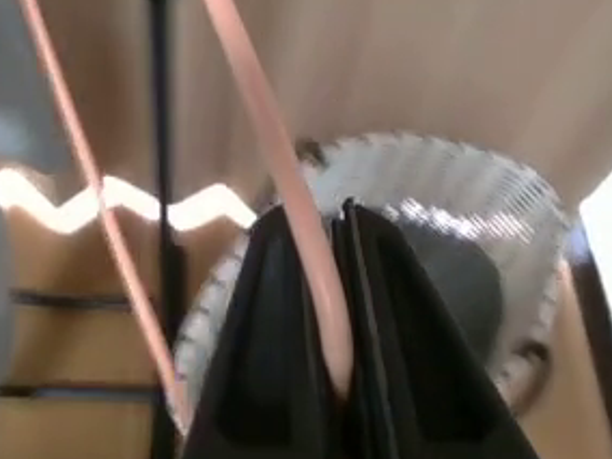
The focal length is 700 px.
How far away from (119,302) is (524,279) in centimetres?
63.4

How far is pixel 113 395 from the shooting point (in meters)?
1.056

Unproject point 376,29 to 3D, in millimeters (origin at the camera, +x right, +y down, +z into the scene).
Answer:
(95, -273, 975)

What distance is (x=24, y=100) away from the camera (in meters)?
0.865

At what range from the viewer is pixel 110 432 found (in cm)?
104.5

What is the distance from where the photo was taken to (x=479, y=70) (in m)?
1.023

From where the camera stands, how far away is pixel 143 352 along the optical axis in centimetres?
111.6

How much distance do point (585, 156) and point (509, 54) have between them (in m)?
0.260

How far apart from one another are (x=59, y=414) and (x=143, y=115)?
1.580 feet

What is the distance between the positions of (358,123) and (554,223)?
0.368 metres

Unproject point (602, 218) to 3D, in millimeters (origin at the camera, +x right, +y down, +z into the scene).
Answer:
(507, -17, 1222)

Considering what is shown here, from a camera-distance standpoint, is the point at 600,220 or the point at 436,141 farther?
the point at 600,220

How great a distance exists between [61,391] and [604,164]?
3.098 ft

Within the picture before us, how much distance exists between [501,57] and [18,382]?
861 millimetres

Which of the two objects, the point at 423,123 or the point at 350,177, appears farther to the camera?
the point at 423,123

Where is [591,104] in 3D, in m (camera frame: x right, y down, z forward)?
(0.426, -0.186, 1.072)

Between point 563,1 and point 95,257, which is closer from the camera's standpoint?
point 563,1

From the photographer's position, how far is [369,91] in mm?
1056

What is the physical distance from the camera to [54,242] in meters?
1.183

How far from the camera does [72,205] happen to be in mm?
1207

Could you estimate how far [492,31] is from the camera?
3.193 ft
